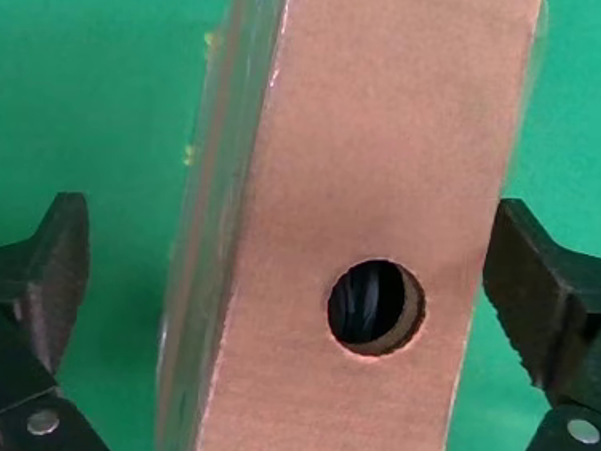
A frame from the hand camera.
> How far into the scene is pixel <149, 80>, counting from the camera, in m? Roughly is fine.
0.35 m
> How far apart are pixel <149, 80> and pixel <16, 63> in real space, point to point, in m? Roughly is fine.
0.07 m
> What's the camera depth reading for pixel <202, 11>, in m? Roughly is fine.
0.35 m
